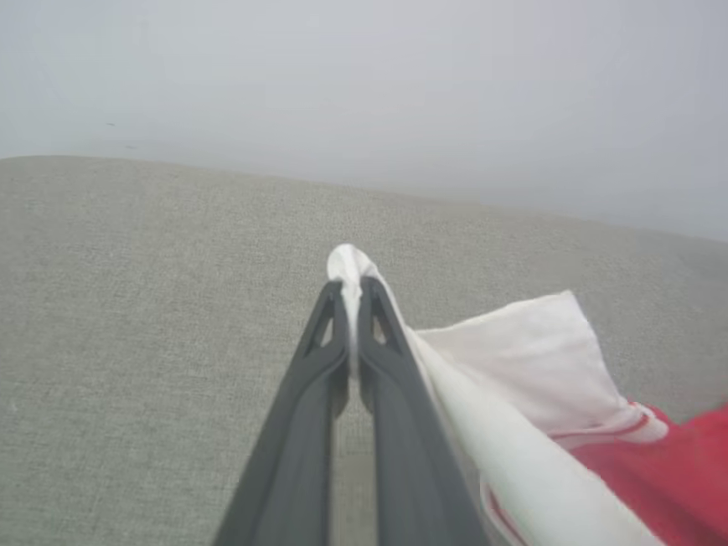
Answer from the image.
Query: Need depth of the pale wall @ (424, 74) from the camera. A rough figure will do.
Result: 52 centimetres
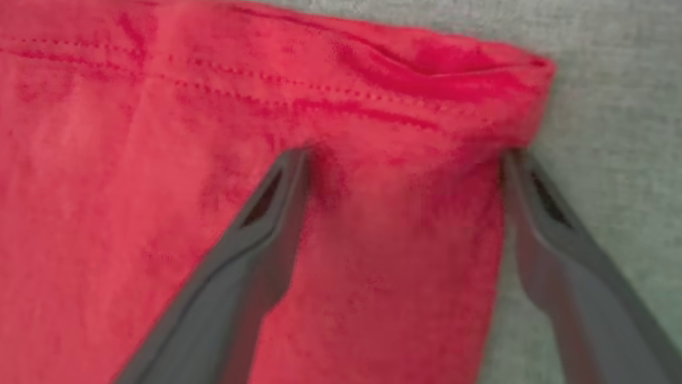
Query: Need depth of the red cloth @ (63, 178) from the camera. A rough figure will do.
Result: 13 centimetres
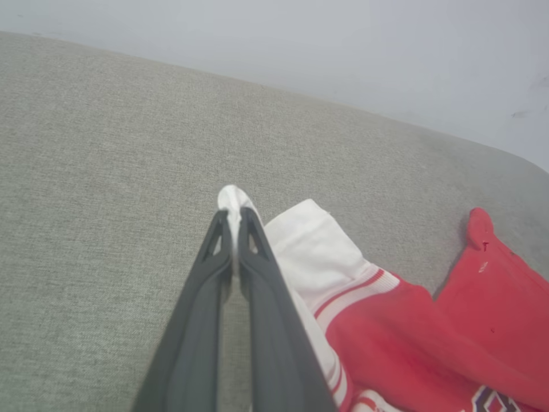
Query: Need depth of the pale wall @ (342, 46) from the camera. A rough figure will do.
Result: 56 centimetres
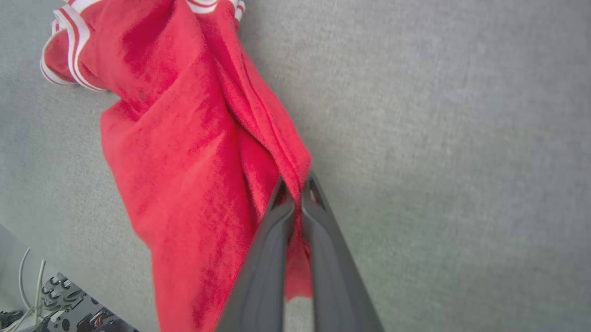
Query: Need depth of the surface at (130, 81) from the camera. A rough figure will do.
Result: 16 centimetres
